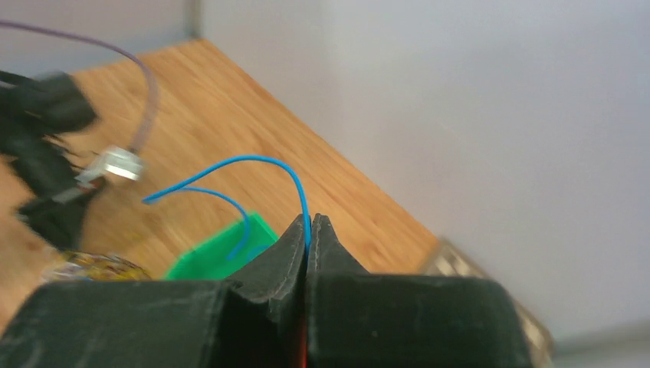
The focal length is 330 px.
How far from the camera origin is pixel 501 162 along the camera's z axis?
1.920 feet

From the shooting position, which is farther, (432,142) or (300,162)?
(300,162)

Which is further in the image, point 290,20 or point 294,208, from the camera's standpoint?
point 290,20

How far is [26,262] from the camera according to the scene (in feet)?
1.618

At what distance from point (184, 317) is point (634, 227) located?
2.246 ft

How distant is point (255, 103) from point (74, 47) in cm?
40.3

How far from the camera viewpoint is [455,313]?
3.1 cm

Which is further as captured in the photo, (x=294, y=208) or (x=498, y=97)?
(x=294, y=208)

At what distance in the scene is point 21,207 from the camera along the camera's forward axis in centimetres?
40.1

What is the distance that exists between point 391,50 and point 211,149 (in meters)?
0.424

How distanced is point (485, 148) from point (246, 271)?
0.605 metres

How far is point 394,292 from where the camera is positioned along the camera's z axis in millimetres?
33

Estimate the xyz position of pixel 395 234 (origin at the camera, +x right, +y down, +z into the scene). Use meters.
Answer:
(0.163, 0.116, 0.730)

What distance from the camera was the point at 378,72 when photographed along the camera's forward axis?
26.03 inches

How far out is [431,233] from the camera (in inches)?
30.10

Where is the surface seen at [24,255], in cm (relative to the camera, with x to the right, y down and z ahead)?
(-45.4, 11.2, 49.8)

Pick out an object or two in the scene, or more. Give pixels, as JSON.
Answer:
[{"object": "single blue cable", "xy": [254, 158]}]

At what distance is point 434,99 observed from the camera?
611 millimetres
